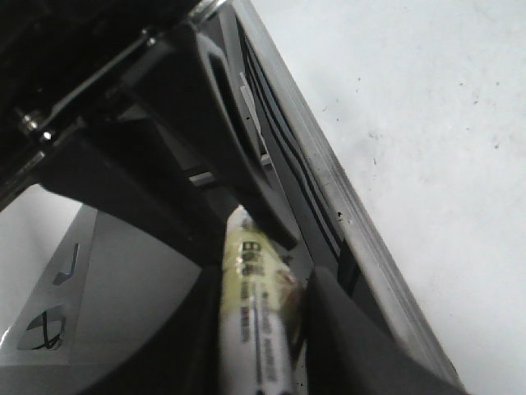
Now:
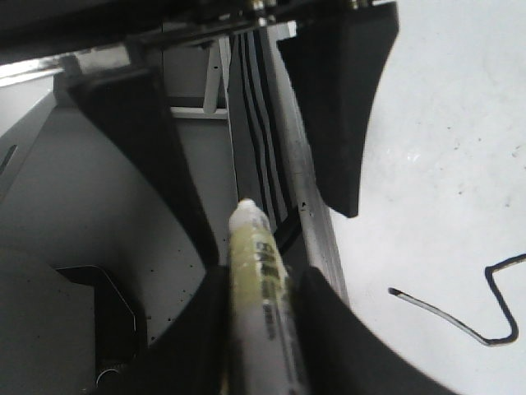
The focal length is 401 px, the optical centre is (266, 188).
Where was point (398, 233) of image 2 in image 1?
[444, 212]
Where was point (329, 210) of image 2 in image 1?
[366, 212]
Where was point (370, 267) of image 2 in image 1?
[426, 258]
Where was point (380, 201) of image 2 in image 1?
[415, 185]
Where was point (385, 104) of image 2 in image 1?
[389, 85]
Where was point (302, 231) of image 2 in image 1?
[346, 242]
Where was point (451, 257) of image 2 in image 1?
[511, 220]
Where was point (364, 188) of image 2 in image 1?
[395, 177]
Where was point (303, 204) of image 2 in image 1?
[339, 214]
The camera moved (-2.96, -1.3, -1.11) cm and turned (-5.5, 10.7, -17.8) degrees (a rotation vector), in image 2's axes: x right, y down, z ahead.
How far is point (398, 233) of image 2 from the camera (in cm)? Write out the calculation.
Same point in image 1: (444, 212)
Lens distortion: small
Corrected for the turn = (444, 212) rotated by (5.5, -10.7, 17.8) degrees = (352, 212)
Parallax in x = 352 - 398 = -46 px
Pixels from centre = 352 - 266 = 86 px
Depth = (focal length * move right - pixels from centre * move ahead) / parallax = (401 * (-2.96) - 86 * (-1.11)) / (-46) = (-1186.96 - (-95.46)) / (-46) = -1091.5 / (-46) = 23.7 cm
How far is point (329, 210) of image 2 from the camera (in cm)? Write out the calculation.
Same point in image 1: (366, 212)
Lens distortion: small
Corrected for the turn = (366, 212) rotated by (5.5, -10.7, 17.8) degrees = (284, 191)
Parallax in x = 284 - 329 = -45 px
Pixels from centre = 284 - 266 = 18 px
Depth = (focal length * move right - pixels from centre * move ahead) / parallax = (401 * (-2.96) - 18 * (-1.11)) / (-45) = (-1186.96 - (-19.98)) / (-45) = -1166.98 / (-45) = 25.9 cm
